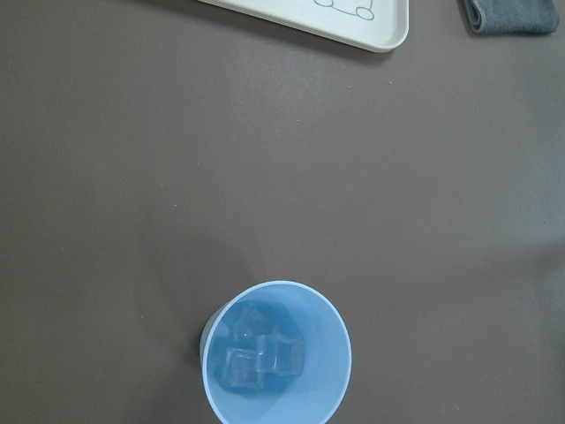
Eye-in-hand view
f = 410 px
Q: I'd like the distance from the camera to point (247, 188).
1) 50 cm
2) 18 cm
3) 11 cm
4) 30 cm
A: 4)
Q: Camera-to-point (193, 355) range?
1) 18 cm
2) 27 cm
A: 2)
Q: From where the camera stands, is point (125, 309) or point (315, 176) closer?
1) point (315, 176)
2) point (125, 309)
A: 2)
